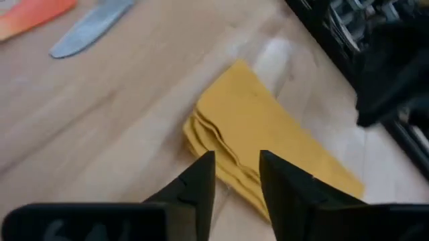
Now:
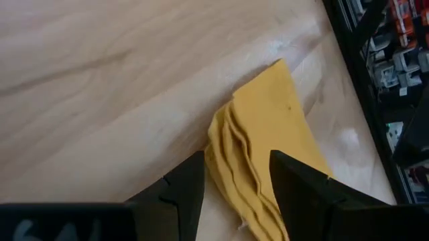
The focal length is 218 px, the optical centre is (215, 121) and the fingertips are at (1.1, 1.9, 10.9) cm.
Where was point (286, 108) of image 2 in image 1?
[252, 95]
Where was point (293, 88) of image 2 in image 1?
[257, 78]
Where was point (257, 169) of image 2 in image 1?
[232, 148]
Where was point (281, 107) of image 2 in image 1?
[247, 96]
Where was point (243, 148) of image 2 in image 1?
[215, 135]
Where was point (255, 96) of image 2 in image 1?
[220, 93]
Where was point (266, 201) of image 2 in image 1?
[246, 169]
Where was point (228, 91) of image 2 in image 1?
[198, 95]
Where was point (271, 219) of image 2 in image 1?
[253, 181]
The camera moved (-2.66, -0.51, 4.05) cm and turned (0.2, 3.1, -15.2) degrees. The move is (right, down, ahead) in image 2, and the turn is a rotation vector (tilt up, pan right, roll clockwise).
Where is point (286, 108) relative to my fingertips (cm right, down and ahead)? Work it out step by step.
Same point in image 1: (252, 95)
Lens distortion: small
With the camera's turn undone = (252, 95) rotated by (-0.2, -3.1, 15.2) degrees = (245, 105)
Disparity in x = 245 - 286 = -41 px
Pixels from centre = 245 - 215 = 30 px
Depth = (focal length · move right - pixels from centre · move ahead) / disparity = (218 · (-2.66) - 30 · 4.05) / (-41) = (-579.88 - 121.5) / (-41) = -701.38 / (-41) = 17.1 cm
Right of the camera = (x - centre x) · depth / focal length = (286 - 215) · 17.1 / 218 = 5.6 cm
Down from the camera = (y - centre y) · depth / focal length = (108 - 121) · 17.1 / 218 = -1.0 cm
From the fingertips = (right, down, depth) - fingertips = (5.6, -1.0, 17.1) - (1.1, 1.9, 10.9) = (4.5, -2.9, 6.2) cm
If I closed now, would that point be between the fingertips? no
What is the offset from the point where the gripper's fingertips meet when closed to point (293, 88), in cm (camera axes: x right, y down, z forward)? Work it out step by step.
Same point in image 1: (257, 78)
Lens distortion: small
With the camera's turn undone = (257, 78) rotated by (-0.2, -3.1, 15.2) degrees = (255, 90)
Disparity in x = 255 - 293 = -38 px
Pixels from centre = 255 - 215 = 40 px
Depth = (focal length · move right - pixels from centre · move ahead) / disparity = (218 · (-2.66) - 40 · 4.05) / (-38) = (-579.88 - 162) / (-38) = -741.88 / (-38) = 19.5 cm
Right of the camera = (x - centre x) · depth / focal length = (293 - 215) · 19.5 / 218 = 7.0 cm
Down from the camera = (y - centre y) · depth / focal length = (88 - 121) · 19.5 / 218 = -3.0 cm
From the fingertips = (right, down, depth) - fingertips = (7.0, -3.0, 19.5) - (1.1, 1.9, 10.9) = (5.9, -4.9, 8.6) cm
If I closed now, would that point be between the fingertips? no
